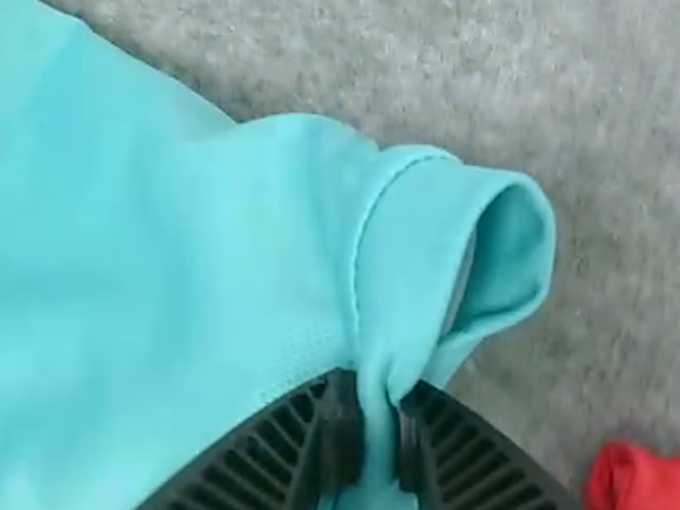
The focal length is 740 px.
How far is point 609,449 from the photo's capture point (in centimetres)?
25.5

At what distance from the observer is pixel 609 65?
0.292m

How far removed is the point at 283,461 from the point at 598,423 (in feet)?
0.645

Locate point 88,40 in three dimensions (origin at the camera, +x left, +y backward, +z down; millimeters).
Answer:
(74, -234, -63)

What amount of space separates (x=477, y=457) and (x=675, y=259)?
0.211 meters

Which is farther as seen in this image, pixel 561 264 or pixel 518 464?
pixel 561 264

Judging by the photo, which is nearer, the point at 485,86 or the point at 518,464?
the point at 518,464

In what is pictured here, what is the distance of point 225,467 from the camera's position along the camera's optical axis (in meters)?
0.103

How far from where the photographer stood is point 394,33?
27.9 centimetres

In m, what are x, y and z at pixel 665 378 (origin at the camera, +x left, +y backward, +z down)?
(-0.127, -0.278, 0.048)

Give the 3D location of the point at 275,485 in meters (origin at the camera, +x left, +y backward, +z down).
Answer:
(0.009, -0.101, 0.031)

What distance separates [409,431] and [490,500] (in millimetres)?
24

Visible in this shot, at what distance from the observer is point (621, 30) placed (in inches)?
11.61

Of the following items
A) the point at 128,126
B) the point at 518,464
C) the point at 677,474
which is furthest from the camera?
the point at 677,474

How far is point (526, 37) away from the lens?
0.288 metres

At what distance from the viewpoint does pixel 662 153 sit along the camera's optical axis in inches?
11.44

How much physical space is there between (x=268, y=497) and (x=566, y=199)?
213 millimetres

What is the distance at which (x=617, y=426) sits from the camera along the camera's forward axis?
27.3 centimetres

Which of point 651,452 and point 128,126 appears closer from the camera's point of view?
point 128,126

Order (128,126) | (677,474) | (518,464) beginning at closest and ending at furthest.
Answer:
(518,464)
(128,126)
(677,474)

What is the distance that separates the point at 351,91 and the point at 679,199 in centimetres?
13.8

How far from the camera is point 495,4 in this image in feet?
0.944
